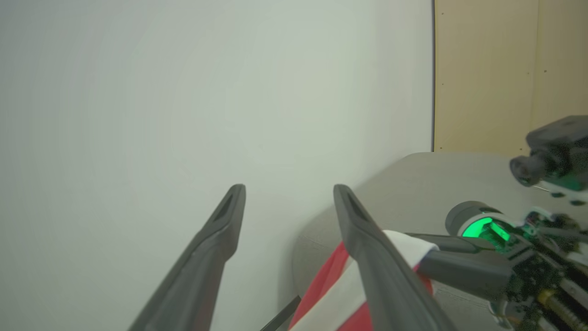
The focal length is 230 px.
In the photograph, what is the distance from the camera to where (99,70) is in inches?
14.45

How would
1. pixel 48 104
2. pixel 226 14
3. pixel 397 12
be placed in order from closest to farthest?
pixel 48 104 → pixel 226 14 → pixel 397 12

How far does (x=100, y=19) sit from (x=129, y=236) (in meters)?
0.387

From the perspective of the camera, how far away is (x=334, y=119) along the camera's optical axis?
80.0 centimetres

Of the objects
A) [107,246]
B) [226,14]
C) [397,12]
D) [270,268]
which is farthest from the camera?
[397,12]

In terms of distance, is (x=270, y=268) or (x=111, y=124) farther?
(x=270, y=268)

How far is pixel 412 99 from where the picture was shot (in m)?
1.271

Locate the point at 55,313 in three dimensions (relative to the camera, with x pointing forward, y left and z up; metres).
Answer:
(0.347, 0.399, -0.257)

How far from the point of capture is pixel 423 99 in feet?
4.598

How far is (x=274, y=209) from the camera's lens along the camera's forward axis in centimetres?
65.7

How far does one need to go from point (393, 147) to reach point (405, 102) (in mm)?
269

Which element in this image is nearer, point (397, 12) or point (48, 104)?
point (48, 104)

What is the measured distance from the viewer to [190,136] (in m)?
0.481

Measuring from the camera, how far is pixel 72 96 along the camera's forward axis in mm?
347

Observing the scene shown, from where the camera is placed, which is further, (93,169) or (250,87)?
(250,87)

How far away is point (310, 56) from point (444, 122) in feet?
3.466

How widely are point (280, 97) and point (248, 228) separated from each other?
0.368 m

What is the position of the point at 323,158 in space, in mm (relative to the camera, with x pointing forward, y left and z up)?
(780, -103, 4)

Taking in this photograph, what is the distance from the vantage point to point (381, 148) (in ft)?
3.465

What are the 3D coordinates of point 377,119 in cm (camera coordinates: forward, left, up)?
(100.6, -37.5, 18.1)

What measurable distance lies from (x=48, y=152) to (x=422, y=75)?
1.629m

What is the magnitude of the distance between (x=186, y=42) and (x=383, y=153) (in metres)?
0.918

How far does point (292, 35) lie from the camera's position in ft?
2.093
